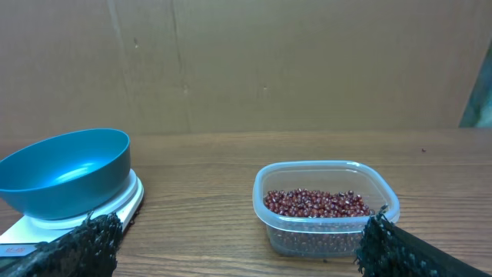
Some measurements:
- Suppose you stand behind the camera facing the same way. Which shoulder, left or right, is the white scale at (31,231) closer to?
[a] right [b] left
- [b]
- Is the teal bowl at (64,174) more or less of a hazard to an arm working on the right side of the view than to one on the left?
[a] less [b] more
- [a]
